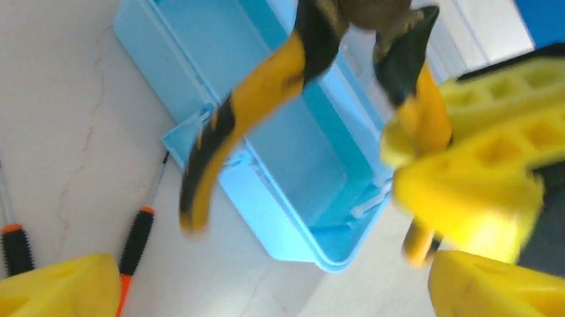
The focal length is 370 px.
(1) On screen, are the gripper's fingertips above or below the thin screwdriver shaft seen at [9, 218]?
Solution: below
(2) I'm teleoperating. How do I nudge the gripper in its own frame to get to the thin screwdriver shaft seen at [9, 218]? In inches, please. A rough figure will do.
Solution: left 6; down 3; forward 4
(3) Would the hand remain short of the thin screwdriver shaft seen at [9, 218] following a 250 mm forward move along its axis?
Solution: no
